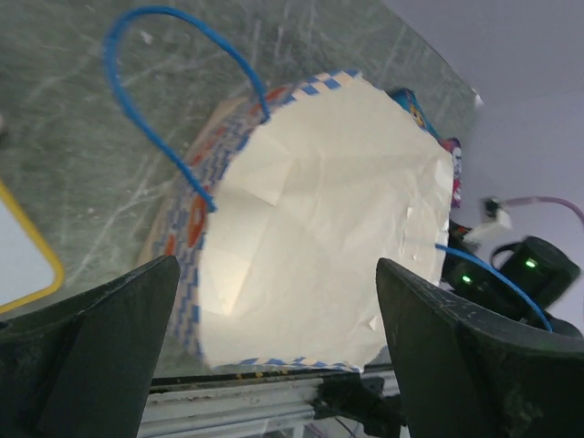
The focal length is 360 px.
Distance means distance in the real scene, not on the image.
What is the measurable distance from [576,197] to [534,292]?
0.477 metres

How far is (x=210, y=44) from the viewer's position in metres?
0.486

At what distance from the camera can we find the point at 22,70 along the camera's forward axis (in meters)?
0.369

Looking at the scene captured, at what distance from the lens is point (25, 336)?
0.066 metres

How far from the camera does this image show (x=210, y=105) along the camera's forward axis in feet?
1.626

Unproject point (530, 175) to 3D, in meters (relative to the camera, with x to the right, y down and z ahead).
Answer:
(0.560, -0.108, 0.827)

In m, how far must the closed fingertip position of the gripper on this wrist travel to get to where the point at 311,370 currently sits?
0.594

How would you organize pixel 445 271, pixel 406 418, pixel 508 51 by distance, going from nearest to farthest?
pixel 406 418 → pixel 445 271 → pixel 508 51

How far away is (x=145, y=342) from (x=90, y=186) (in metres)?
0.366

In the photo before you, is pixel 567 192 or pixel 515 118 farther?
pixel 515 118

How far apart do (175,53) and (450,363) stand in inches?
19.35

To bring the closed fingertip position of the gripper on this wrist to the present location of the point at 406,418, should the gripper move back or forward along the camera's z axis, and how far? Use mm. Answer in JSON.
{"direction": "back", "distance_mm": 42}

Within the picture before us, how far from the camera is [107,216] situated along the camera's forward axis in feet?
1.423

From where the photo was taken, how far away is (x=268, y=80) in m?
0.546

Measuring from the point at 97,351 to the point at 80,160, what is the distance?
39.1cm

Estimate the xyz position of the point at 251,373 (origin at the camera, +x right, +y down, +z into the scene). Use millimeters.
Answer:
(-67, 255, 598)

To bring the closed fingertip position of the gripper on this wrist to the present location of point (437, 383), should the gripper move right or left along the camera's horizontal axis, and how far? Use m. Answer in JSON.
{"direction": "right", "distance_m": 0.034}

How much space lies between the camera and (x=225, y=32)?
49.6cm

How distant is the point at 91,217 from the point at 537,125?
3.110ft

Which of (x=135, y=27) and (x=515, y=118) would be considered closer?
(x=135, y=27)

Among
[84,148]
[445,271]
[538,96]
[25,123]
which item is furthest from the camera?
[538,96]

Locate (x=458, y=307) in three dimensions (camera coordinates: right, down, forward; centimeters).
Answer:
(4.5, 2.3, 9.5)

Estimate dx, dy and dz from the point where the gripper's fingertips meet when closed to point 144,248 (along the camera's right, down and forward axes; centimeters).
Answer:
(-19.0, 1.6, 30.9)

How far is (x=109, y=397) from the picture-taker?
0.309 feet

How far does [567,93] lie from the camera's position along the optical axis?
2.647 feet

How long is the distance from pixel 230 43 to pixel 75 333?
0.508 meters

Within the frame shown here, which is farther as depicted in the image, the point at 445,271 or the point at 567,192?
the point at 567,192
